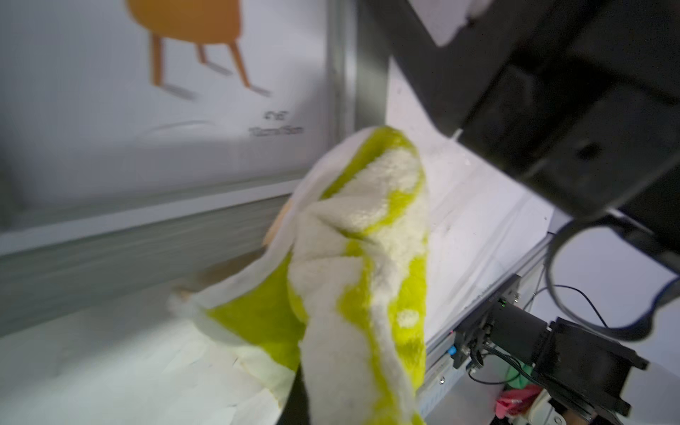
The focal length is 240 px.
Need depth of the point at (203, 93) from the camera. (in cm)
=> Roughly 8.1 cm.
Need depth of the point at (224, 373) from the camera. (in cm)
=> Roughly 11.6 cm.
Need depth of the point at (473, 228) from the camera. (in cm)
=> Roughly 25.4 cm.
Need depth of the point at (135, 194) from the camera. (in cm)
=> Roughly 7.7 cm.
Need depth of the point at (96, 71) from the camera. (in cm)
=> Roughly 6.5 cm.
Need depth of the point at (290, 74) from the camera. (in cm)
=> Roughly 9.5 cm.
